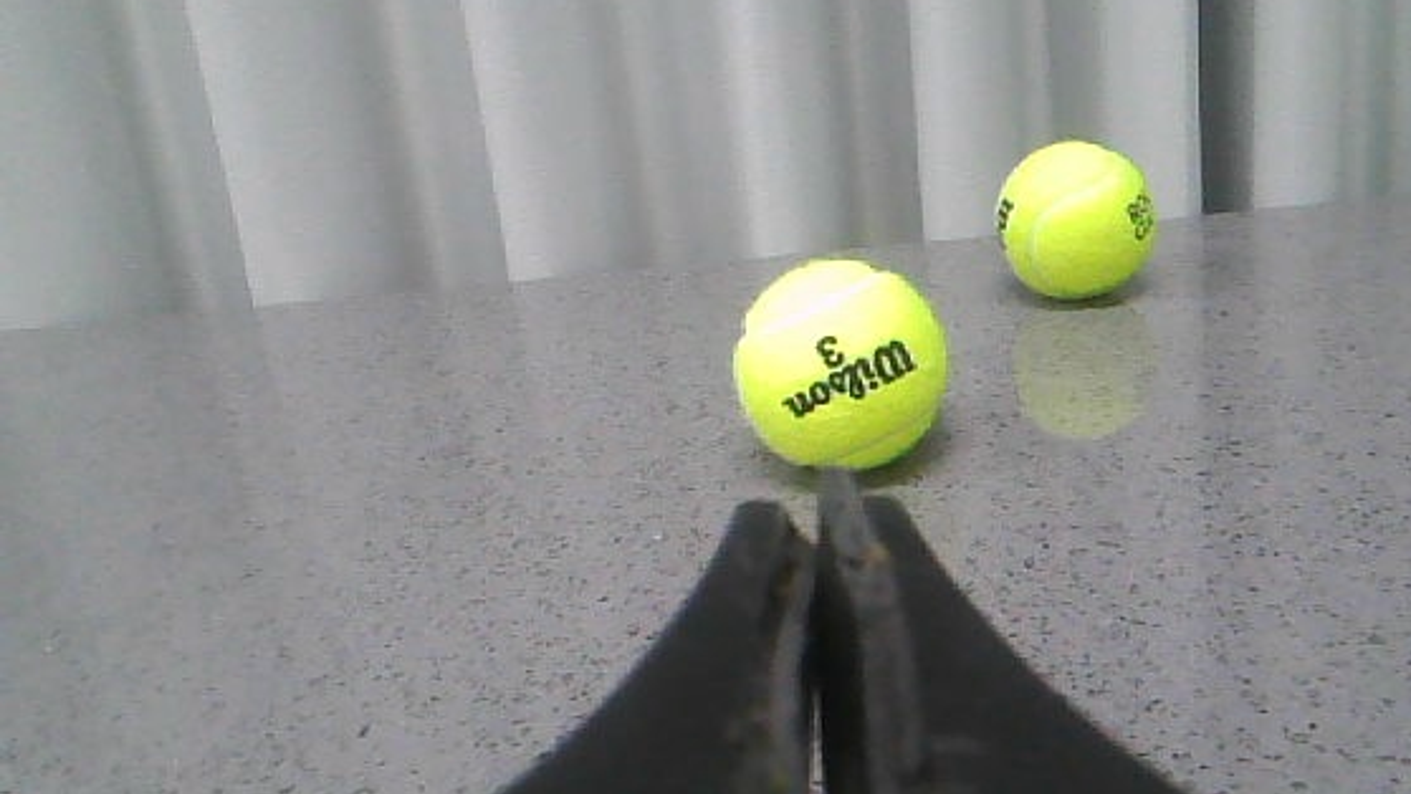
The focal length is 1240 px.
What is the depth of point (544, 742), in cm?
28.1
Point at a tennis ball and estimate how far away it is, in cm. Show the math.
Position in the image: (840, 365)
Endpoints: (734, 365), (946, 365)
Size in pixels = 946 - 734 = 212 px
Actual size: about 6.6 cm
Depth = focal length * actual size / size in pixels = 1240 * 6.6 / 212 = 38.6 cm
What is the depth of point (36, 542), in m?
0.419
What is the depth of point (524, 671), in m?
0.311
